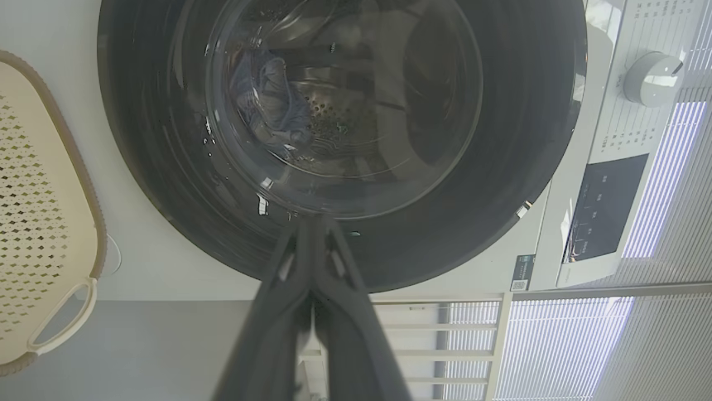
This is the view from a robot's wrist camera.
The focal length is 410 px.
Report the depth value at the surface at (357, 190). (in mm) Answer in a sentence. That's 503 millimetres.
Which has the lower depth value, the surface at (516, 253) or the surface at (373, 104)? Answer in a sentence. The surface at (373, 104) is closer to the camera.
I need the actual distance from the surface at (39, 325) to the surface at (44, 190), not the on-screen one. (in mm) Tell me briefly. Straight line: 167 millimetres.
What's the distance from my viewpoint to the surface at (39, 325)? (in mm) Tell me briefly. Looks like 415 millimetres.
Need depth of the surface at (48, 260) from the camera. (in mm) Answer in a sentence. It's 487 millimetres away.
Is the surface at (44, 190) more than 1100 millimetres from where the picture was taken? Write 1 for yes and 0 for no. 0
Estimate how far from the lens the surface at (651, 8) is. (in mm) Tell me briefly. Maybe 396 millimetres.
